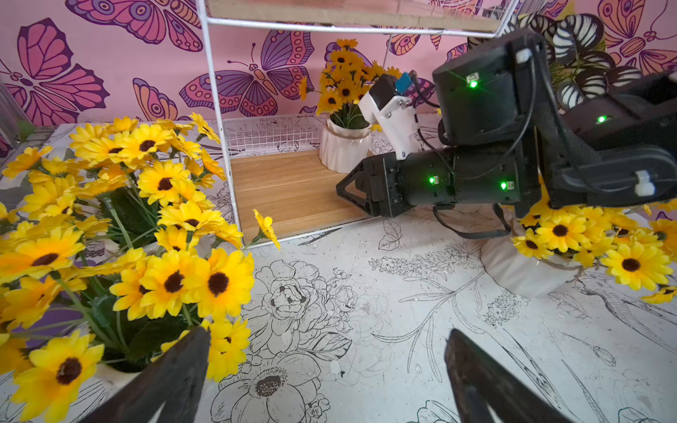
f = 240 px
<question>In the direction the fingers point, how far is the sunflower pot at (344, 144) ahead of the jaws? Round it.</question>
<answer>around 35 centimetres</answer>
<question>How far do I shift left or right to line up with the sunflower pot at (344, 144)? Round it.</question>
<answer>3 centimetres right</answer>
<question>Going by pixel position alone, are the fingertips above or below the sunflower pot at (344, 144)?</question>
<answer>below</answer>
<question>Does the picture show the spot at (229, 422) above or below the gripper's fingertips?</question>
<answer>below</answer>
